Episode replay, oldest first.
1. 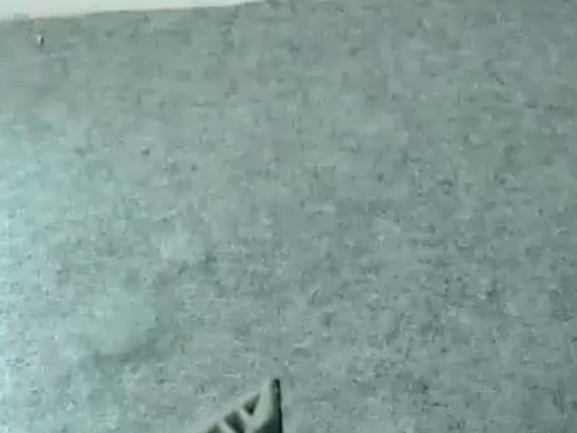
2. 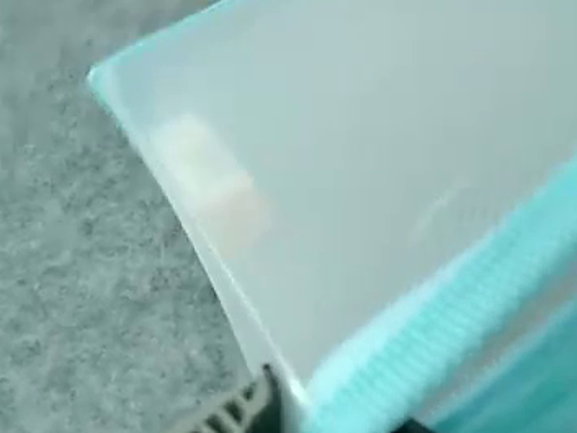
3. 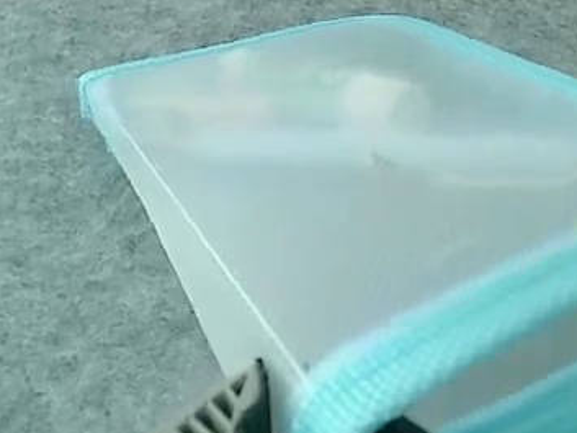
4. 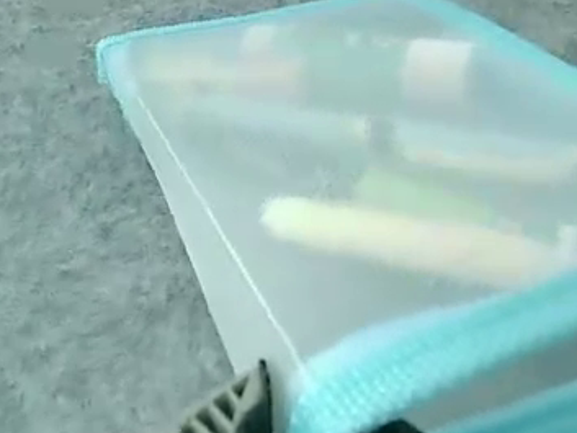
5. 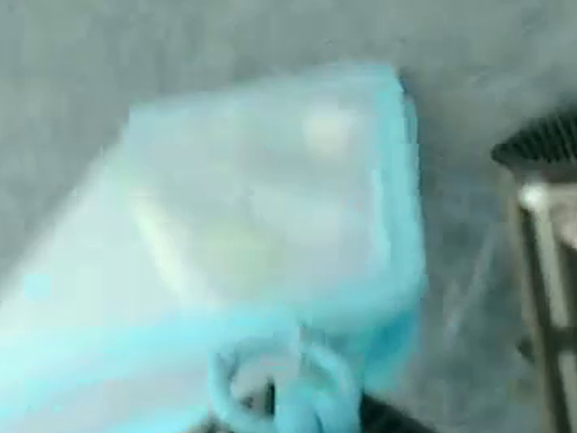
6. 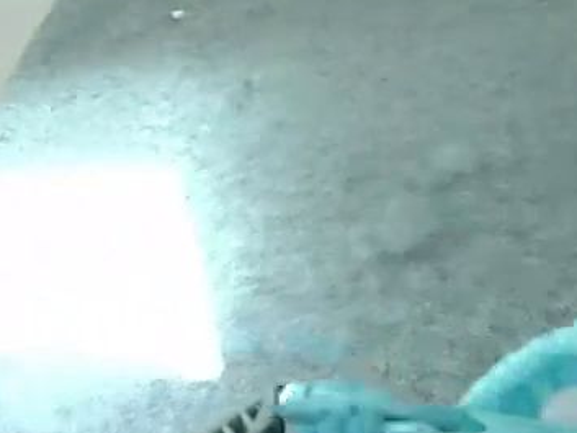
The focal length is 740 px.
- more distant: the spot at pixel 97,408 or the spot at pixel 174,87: spot at pixel 174,87
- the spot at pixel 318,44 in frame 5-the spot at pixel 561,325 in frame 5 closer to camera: spot at pixel 561,325 in frame 5
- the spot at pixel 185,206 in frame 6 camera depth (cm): 37.2
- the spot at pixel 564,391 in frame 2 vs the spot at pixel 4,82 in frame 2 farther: spot at pixel 4,82 in frame 2
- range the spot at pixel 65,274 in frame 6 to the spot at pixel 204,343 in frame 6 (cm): 9.7
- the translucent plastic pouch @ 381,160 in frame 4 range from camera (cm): 21.2
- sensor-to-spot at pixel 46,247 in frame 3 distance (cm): 28.1
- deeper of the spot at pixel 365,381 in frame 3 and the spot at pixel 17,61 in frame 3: spot at pixel 17,61 in frame 3
